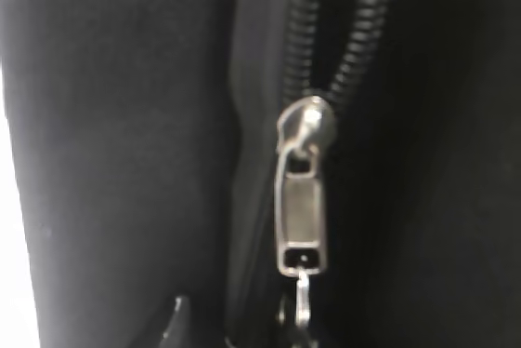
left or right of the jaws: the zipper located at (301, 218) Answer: Right.
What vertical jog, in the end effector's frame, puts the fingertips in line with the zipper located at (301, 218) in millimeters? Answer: Up by 39 mm.
